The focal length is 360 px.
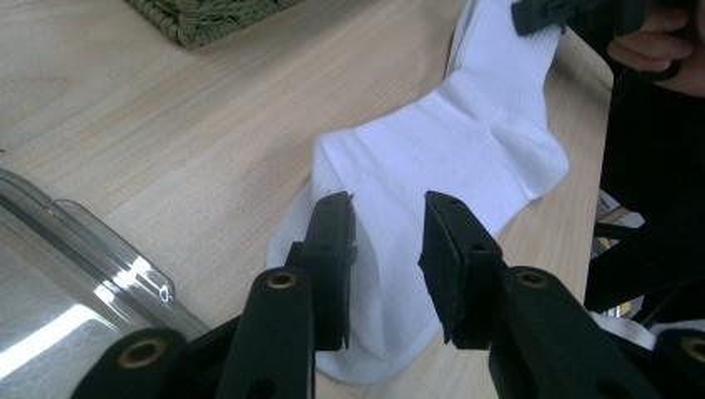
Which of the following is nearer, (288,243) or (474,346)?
(474,346)

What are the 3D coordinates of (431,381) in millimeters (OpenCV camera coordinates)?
(30, 69, 136)

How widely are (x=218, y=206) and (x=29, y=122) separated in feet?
0.209

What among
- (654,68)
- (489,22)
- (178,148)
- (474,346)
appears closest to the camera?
(474,346)

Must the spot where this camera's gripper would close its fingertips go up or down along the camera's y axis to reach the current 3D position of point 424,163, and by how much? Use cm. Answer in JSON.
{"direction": "up", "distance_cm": 2.6}

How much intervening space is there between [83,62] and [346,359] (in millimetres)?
144

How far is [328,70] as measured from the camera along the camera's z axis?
0.188 metres

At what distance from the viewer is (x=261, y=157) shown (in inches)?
5.80

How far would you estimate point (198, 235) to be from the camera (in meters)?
0.123

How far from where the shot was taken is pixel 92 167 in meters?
0.117

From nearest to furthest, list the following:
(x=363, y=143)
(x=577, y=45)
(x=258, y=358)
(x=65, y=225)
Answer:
(x=258, y=358)
(x=65, y=225)
(x=363, y=143)
(x=577, y=45)

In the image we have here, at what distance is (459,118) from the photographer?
0.690 ft

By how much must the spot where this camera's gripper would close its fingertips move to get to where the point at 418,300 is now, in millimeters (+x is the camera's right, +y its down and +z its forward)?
(16, 32, 26)

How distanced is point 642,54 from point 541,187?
0.541 ft

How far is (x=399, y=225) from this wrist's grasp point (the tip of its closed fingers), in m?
0.042

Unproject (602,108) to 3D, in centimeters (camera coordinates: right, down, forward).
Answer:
(23.0, -8.4, 33.0)

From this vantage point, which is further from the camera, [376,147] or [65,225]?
[376,147]

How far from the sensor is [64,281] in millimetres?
99

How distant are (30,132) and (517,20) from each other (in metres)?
0.266

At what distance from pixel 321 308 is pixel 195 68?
0.415 feet

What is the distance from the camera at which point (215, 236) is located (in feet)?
0.409

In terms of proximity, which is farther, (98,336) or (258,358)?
(98,336)

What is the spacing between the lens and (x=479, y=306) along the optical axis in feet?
0.247

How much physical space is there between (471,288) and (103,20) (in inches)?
6.61

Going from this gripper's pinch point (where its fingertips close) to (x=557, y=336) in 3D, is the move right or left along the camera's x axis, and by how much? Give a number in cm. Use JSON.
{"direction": "right", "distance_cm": 2.2}

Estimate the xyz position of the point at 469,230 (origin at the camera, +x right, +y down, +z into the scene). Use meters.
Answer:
(0.027, 0.007, 0.082)

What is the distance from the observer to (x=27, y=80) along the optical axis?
12.0 cm
